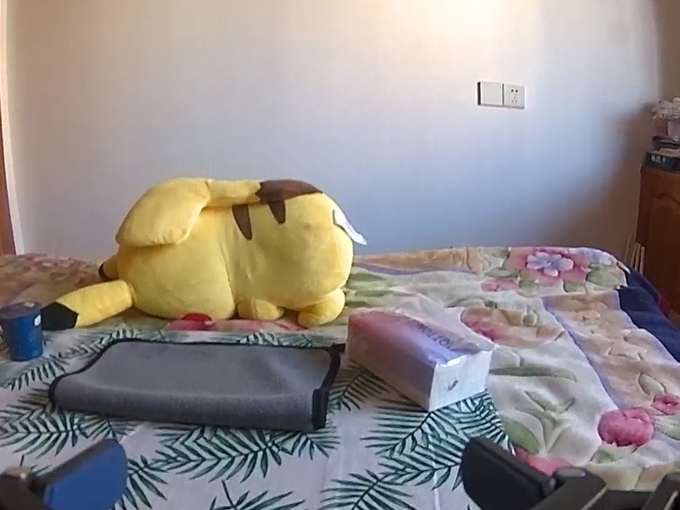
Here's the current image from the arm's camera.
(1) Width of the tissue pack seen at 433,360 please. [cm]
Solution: 9.5 cm
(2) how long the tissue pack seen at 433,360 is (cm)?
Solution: 16.5 cm
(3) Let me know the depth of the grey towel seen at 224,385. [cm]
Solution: 52.7 cm
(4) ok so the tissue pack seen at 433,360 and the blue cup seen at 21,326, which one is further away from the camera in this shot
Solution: The blue cup
